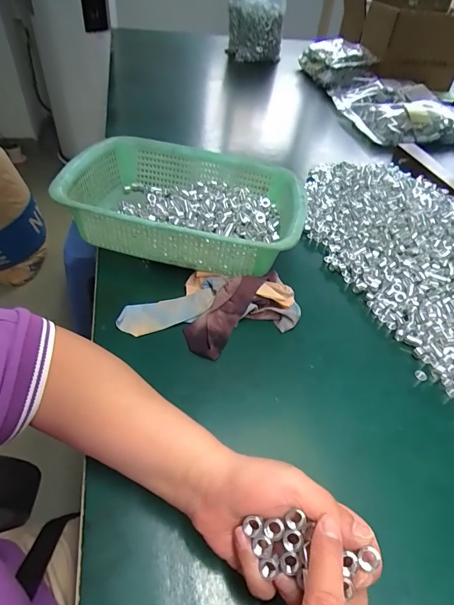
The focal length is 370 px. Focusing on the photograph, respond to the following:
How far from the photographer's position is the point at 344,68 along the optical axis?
1.06m

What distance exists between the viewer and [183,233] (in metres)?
0.41

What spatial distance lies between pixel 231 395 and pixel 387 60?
3.660 feet

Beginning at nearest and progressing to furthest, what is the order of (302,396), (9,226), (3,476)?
(302,396)
(3,476)
(9,226)

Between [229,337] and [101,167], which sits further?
[101,167]

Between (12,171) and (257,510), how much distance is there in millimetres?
1586

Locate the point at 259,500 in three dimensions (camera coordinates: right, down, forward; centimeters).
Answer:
(2.0, 12.1, 22.4)

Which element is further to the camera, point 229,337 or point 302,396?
point 229,337

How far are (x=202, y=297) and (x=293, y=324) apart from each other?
0.11m

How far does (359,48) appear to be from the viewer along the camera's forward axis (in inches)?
42.64

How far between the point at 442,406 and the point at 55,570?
17.46 inches

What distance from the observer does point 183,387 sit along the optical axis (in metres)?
0.36

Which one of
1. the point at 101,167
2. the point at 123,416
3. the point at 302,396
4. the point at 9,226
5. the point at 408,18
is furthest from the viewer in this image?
the point at 9,226

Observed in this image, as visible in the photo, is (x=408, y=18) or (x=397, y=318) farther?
(x=408, y=18)

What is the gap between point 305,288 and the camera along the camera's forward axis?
49.6cm

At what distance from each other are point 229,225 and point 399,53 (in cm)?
92.9

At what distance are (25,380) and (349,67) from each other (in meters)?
1.18

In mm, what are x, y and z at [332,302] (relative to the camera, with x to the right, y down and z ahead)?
(138, 0, 485)

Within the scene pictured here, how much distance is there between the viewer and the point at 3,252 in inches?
56.34

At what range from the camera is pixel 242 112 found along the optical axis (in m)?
1.43

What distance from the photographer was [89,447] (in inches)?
11.07

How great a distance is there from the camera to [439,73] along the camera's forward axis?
110.3 centimetres

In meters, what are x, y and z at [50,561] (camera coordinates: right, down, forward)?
(-0.191, 0.281, 0.399)
